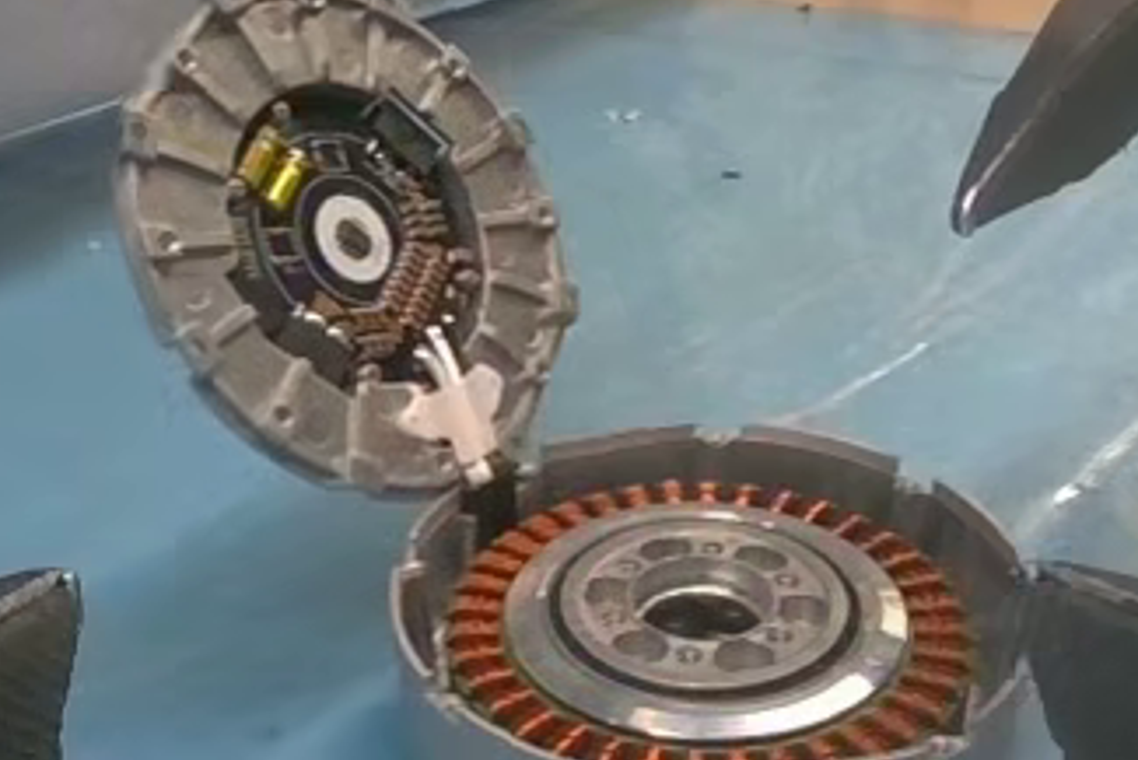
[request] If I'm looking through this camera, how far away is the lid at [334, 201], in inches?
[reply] 9.4 inches
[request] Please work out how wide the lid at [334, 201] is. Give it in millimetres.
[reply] 91 millimetres
